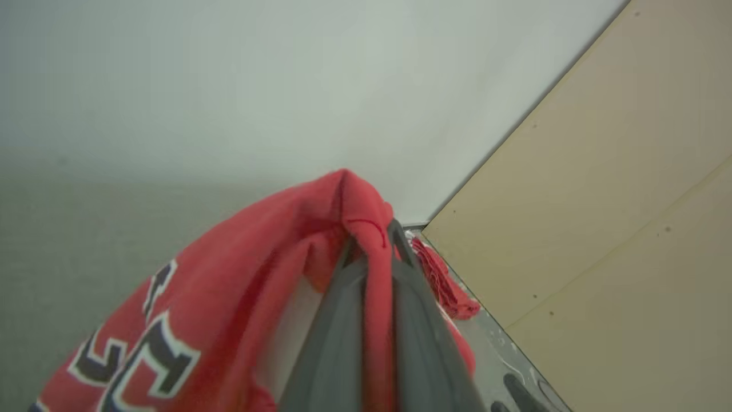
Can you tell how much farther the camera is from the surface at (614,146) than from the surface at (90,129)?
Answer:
about 306 mm
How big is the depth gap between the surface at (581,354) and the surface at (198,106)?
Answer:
about 272 mm
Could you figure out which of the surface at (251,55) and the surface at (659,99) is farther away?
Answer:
the surface at (659,99)
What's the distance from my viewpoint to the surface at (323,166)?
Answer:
about 684 mm
